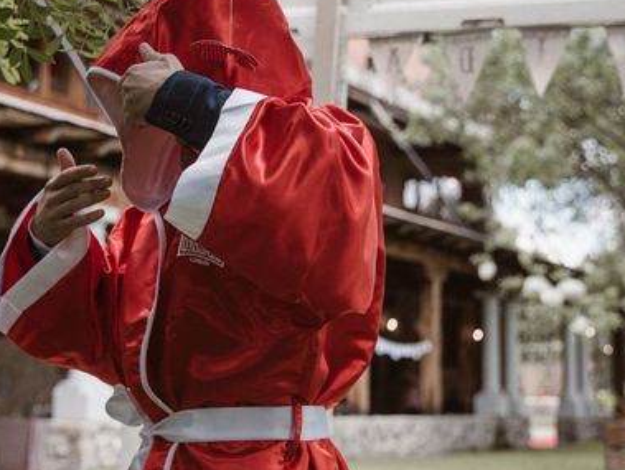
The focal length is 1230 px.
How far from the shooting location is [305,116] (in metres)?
1.87

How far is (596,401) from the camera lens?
97.3ft

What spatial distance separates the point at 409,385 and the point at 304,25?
725 inches

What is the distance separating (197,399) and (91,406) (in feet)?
36.0

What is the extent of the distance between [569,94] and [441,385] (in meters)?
8.61

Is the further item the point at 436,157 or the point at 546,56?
the point at 436,157

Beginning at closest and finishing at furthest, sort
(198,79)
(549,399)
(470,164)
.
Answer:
(198,79), (470,164), (549,399)

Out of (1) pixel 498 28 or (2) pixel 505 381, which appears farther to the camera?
(2) pixel 505 381

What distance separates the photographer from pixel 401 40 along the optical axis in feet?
18.0

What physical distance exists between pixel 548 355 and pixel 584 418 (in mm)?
23918

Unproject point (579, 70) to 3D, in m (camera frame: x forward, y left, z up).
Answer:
(16.05, -3.43, 2.12)

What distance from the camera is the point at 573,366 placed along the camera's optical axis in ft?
89.0

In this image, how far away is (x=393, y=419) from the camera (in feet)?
64.2

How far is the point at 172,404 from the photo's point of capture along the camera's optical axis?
2.09 meters

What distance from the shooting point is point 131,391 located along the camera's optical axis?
2162 mm

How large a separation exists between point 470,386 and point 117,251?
82.1 feet

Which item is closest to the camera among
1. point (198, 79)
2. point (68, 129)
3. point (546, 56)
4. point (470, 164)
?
point (198, 79)

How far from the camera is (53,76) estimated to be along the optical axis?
520 inches

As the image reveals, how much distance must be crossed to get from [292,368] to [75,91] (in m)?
11.8

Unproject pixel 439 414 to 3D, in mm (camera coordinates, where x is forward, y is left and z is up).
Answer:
(21238, -2157, -3065)

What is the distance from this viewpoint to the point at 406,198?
75.3 ft

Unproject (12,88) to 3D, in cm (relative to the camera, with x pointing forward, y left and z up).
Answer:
(1146, 284, 139)

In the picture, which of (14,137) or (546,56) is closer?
(546,56)
